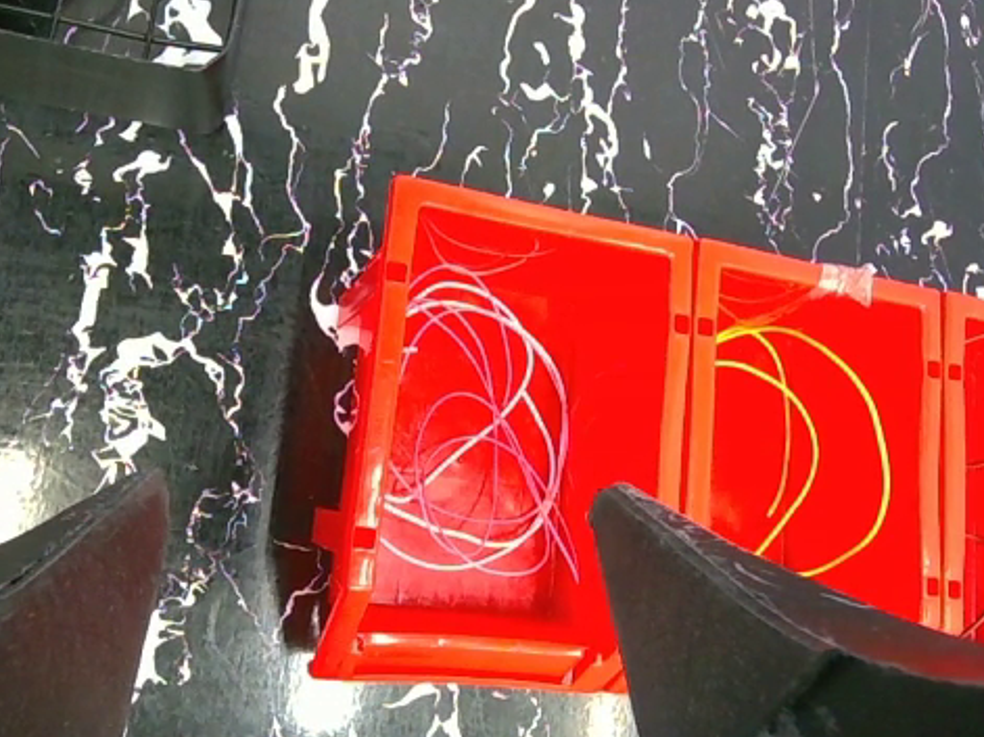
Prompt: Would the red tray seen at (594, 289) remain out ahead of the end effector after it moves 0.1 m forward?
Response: Yes.

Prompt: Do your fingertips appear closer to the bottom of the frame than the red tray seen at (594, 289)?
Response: Yes.

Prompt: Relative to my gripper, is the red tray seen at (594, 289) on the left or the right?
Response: right

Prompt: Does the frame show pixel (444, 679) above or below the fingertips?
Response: Below.

